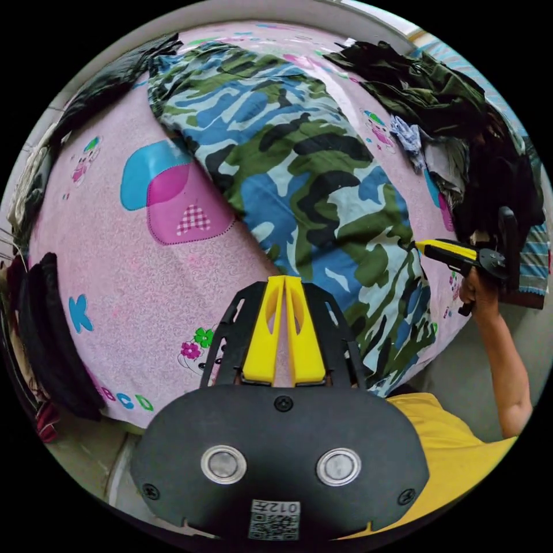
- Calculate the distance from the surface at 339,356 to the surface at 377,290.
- around 206 mm
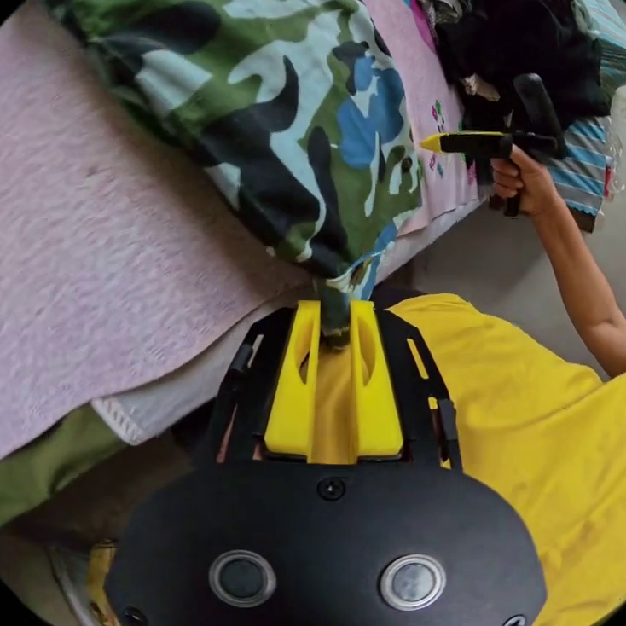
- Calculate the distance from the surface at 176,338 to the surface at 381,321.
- around 116 mm
